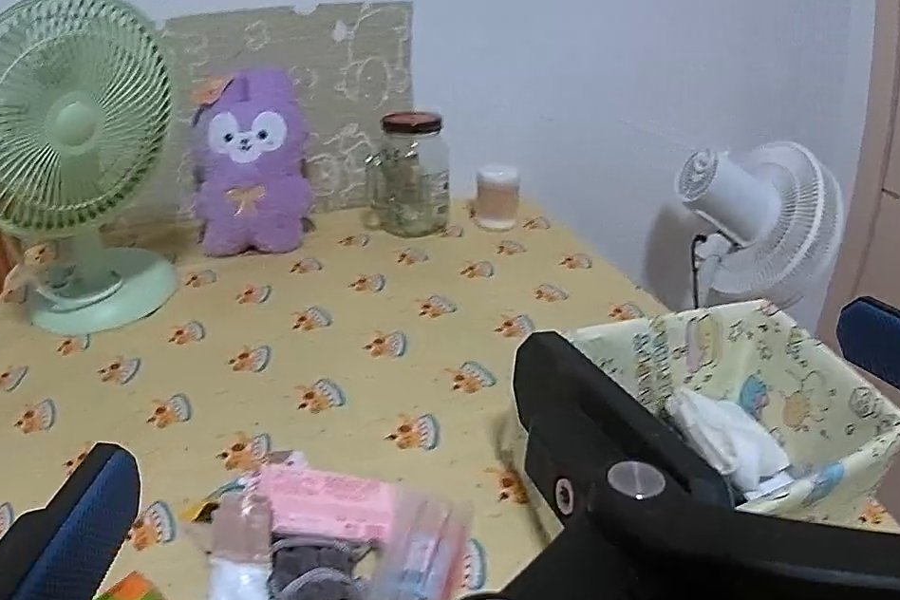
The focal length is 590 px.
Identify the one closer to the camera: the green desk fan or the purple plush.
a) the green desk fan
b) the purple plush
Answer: a
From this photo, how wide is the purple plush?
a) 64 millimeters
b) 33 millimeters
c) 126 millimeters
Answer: c
